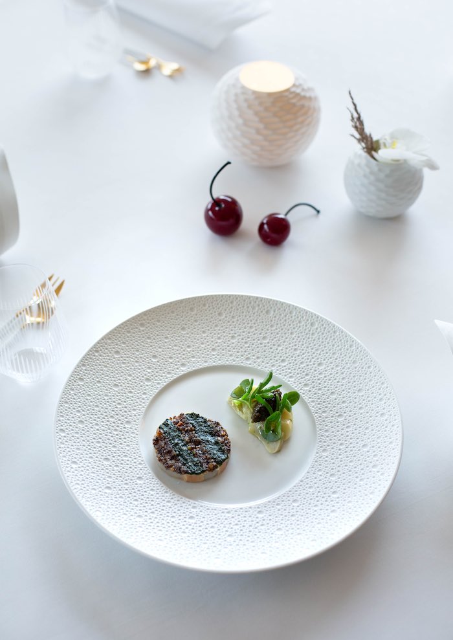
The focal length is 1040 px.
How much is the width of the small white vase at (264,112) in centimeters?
11.9 cm
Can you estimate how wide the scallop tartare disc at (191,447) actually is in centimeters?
6.7 cm
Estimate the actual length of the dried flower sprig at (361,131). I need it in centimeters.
7.4 cm
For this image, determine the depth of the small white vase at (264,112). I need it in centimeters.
113.7 cm
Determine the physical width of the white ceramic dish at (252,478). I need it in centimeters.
29.9 cm
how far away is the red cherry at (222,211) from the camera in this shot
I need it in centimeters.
109.3 cm
